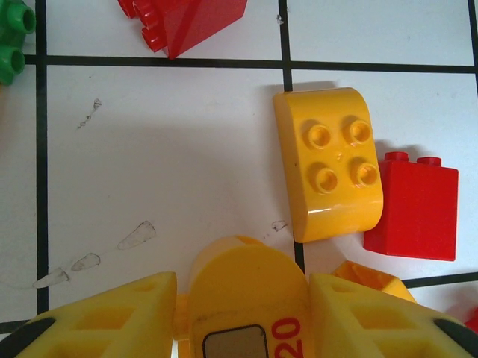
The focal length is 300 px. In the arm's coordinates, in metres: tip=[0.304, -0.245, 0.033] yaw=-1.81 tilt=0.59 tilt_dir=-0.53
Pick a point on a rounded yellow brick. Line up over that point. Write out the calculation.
Rounded yellow brick: at (246, 298)
Going straight down, the gripper lands at: (242, 288)
Error right in the image ≈ 0.000 m
Error up in the image ≈ -0.002 m
Image right, in the arm's axes = (cos(yaw), sin(yaw)) = (cos(-1.81), sin(-1.81)) = (-0.237, -0.972)
Image up, in the arm's axes = (-sin(yaw), cos(yaw)) = (0.972, -0.237)
Move = error right * image right + error up * image up = 0.000 * (-0.237, -0.972) + (-0.002) * (0.972, -0.237) = (-0.002, 0.000) m
Goal = tip + move = (0.304, -0.245) + (-0.002, 0.000) = (0.302, -0.245) m
Length of the move = sqrt((-0.002)^2 + 0.000^2) = 0.002 m
Lined up before moving (within 0.02 m)? 0.002 < 0.02, so yes
